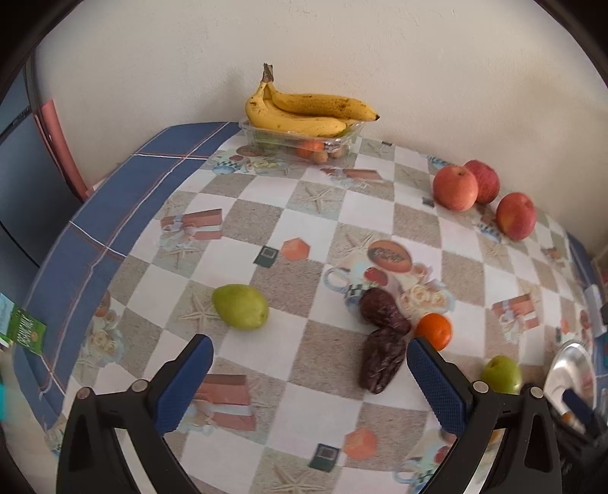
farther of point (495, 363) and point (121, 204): point (121, 204)
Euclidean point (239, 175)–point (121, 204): 22 cm
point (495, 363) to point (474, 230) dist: 19 cm
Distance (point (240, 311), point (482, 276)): 27 cm
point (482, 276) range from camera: 22 cm
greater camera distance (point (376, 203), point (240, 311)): point (376, 203)
